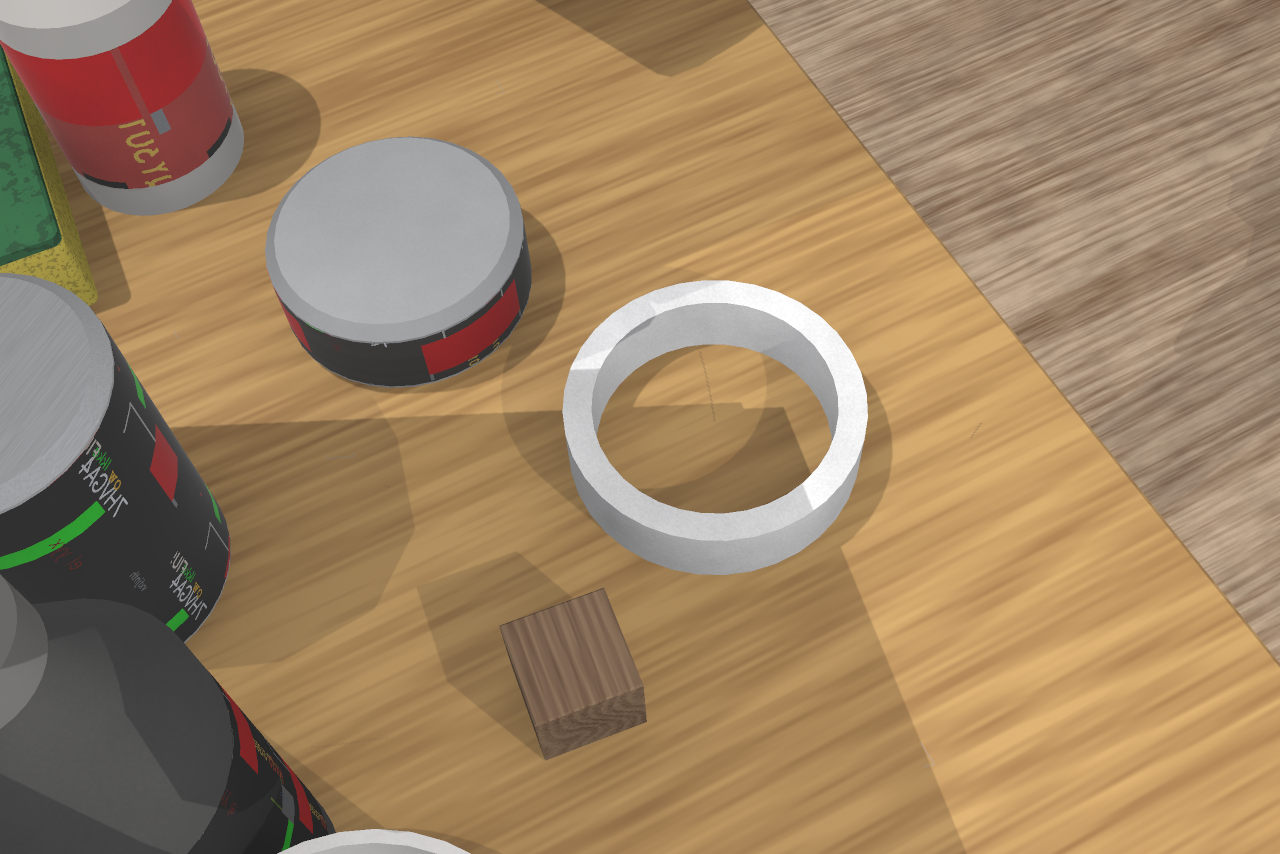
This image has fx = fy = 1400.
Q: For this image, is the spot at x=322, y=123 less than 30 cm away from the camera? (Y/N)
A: N
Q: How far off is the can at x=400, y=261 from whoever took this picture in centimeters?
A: 44.9
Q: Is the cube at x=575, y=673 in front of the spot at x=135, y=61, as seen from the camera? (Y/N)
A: Y
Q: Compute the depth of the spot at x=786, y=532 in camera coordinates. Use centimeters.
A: 41.3
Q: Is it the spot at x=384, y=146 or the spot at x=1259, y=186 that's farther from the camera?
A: spot at x=1259, y=186
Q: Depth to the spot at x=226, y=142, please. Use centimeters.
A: 50.7
